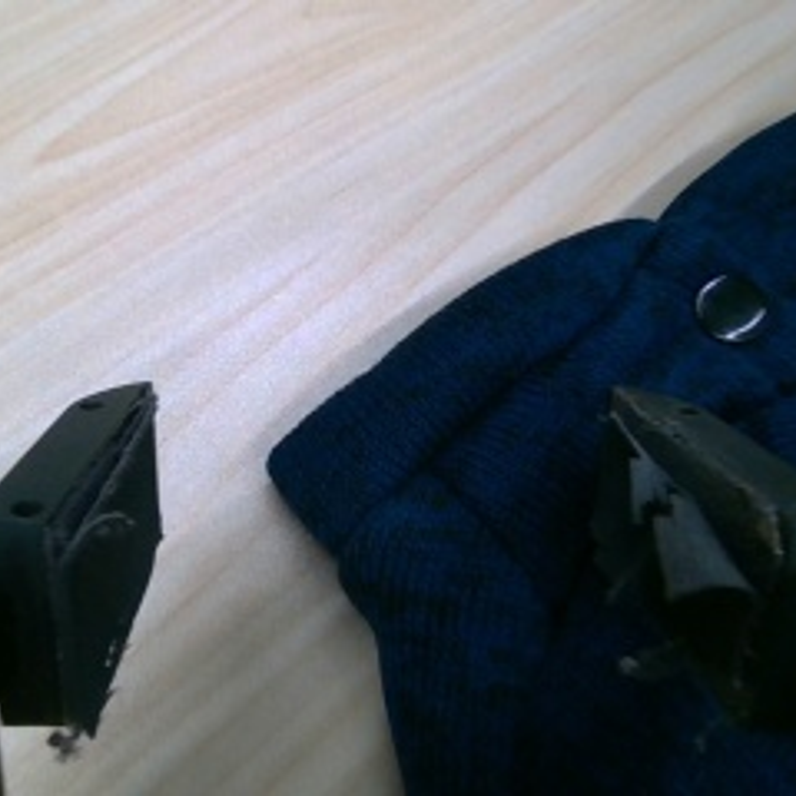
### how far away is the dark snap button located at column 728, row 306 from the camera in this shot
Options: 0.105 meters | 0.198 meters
0.105 meters

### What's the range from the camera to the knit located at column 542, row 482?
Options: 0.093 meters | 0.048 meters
0.093 meters

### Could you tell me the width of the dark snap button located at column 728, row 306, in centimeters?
1.1 centimeters

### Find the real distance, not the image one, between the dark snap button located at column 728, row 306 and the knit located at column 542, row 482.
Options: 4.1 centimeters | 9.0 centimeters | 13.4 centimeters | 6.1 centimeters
4.1 centimeters

